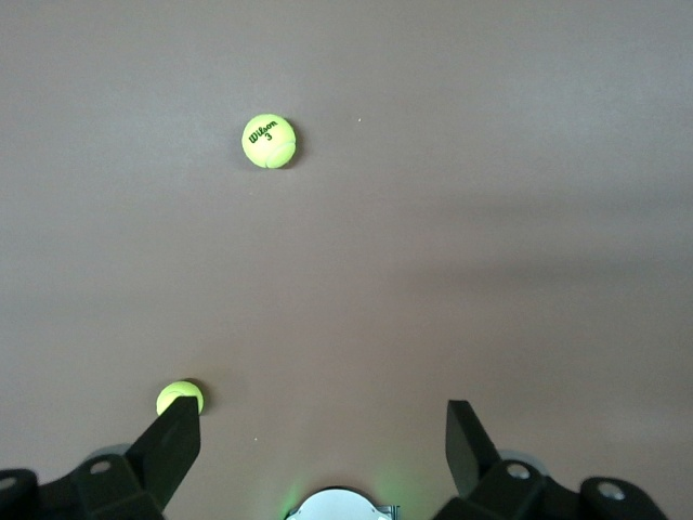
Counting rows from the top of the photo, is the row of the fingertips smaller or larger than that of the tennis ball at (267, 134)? larger
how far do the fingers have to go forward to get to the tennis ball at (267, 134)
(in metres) about 0.374 m
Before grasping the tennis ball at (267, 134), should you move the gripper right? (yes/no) no
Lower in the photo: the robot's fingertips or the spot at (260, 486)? the spot at (260, 486)
